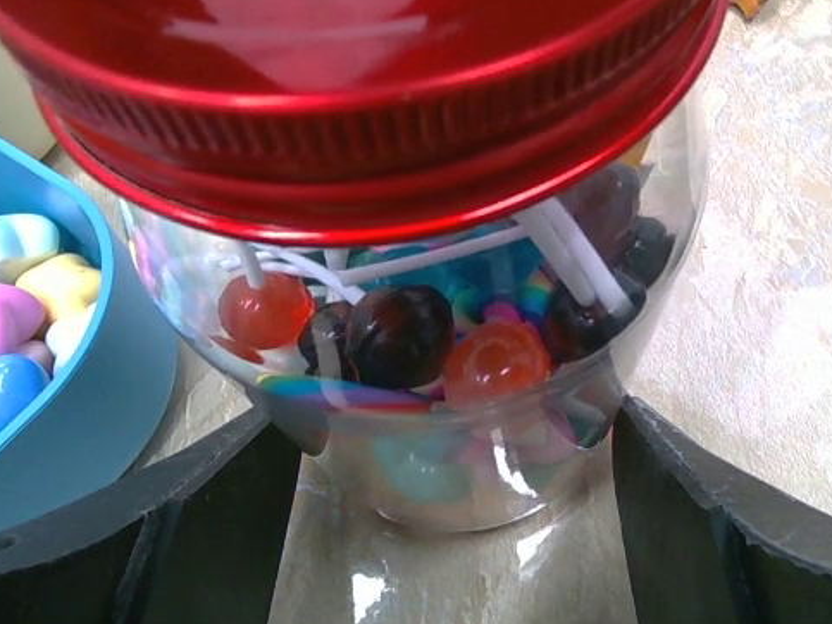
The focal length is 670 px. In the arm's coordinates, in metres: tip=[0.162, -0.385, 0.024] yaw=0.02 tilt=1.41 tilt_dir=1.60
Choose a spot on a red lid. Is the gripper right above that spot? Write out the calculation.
Red lid: pixel (305, 64)
Going straight down, the gripper lands at: (463, 438)
Offset right in the image ≈ 0.000 m
Offset up in the image ≈ -0.022 m (measured parallel to the ground, though from here the point appears above the landing spot)
Image right, in the arm's axes = (cos(yaw), sin(yaw)) = (cos(0.02), sin(0.02)) = (1.000, 0.020)
Image up, in the arm's axes = (-sin(yaw), cos(yaw)) = (-0.020, 1.000)
Move = offset right * image right + offset up * image up = 0.000 * (1.000, 0.020) + (-0.022) * (-0.020, 1.000) = (0.000, -0.022) m
Goal = tip + move = (0.162, -0.385) + (0.000, -0.022) = (0.162, -0.407) m
Distance to move = sqrt(0.000^2 + (-0.022)^2) = 0.022 m
Lined up (within 0.02 m)? 0.022 >= 0.02, so no
